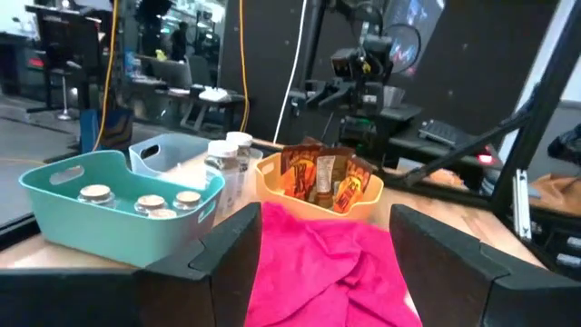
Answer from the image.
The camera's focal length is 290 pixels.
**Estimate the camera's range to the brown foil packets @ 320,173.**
0.50 metres

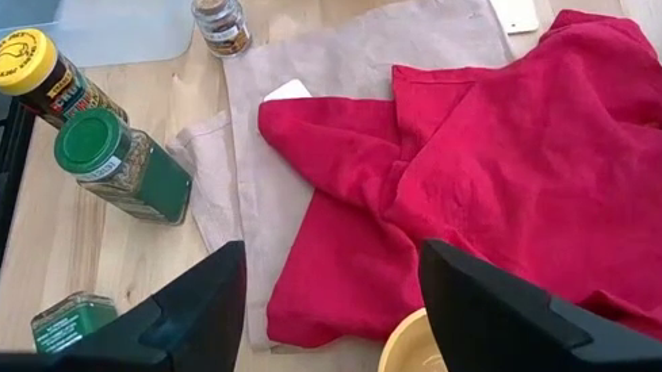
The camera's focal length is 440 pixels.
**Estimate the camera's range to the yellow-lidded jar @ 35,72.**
0.28 metres

